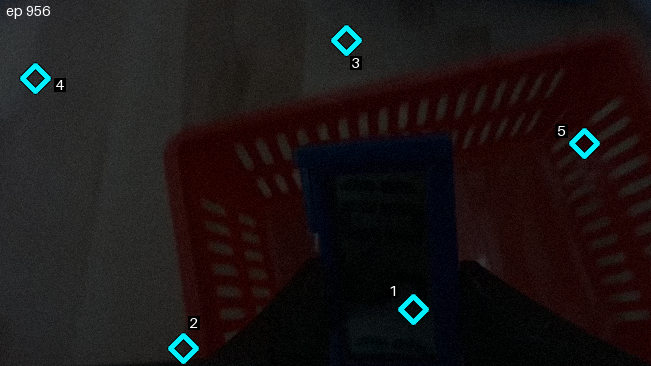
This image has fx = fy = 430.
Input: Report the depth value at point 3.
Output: 20.6 centimetres
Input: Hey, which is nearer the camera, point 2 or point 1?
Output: point 1
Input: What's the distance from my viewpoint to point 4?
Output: 21.6 centimetres
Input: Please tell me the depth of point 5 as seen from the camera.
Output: 15.2 centimetres
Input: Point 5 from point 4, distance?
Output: 24.3 centimetres
